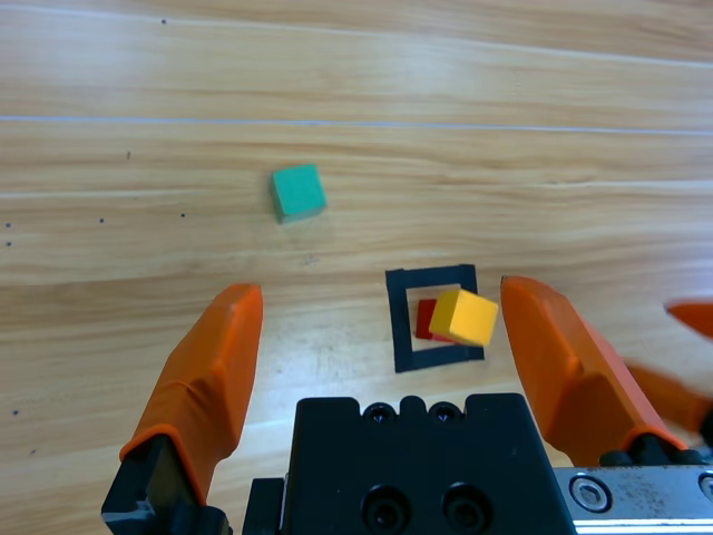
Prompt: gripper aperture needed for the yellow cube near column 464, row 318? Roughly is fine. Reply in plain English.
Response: The span of the yellow cube near column 464, row 318 from edge to edge is 5 centimetres.

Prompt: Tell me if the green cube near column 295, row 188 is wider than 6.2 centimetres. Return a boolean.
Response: False

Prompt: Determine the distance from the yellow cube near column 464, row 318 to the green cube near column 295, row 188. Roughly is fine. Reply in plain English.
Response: The distance separating the yellow cube near column 464, row 318 and the green cube near column 295, row 188 is roughly 18 centimetres.

